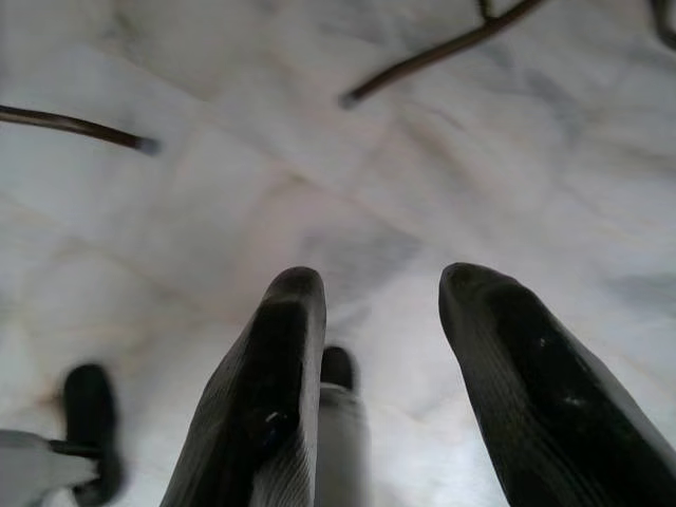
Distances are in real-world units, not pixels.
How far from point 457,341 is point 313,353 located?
36mm

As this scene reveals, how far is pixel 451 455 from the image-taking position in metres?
0.607

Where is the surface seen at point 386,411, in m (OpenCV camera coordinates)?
(0.068, 0.238, 0.619)

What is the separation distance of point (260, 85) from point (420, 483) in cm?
69.2

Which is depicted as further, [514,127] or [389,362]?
[514,127]

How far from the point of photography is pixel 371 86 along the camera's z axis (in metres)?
0.692

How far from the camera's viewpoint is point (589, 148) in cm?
75.9

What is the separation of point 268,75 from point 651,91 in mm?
698

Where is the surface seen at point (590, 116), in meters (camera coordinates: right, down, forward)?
(0.454, -0.235, 0.769)

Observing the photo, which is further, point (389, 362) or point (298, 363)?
point (389, 362)

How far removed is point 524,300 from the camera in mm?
73

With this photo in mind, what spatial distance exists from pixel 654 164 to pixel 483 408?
2.908ft

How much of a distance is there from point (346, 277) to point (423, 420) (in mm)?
237

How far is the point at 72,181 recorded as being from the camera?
718mm

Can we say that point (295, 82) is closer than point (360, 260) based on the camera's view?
No

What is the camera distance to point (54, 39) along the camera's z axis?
776 mm

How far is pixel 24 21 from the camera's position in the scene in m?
0.781

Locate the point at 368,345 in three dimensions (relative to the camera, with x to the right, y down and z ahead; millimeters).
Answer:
(43, 148, 641)

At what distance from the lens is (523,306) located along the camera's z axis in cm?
7.2

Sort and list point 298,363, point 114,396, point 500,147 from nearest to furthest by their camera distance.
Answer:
1. point 298,363
2. point 114,396
3. point 500,147

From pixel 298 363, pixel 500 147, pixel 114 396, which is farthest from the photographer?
pixel 500 147

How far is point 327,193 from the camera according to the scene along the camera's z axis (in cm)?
69.9

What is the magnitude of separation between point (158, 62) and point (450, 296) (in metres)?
0.835
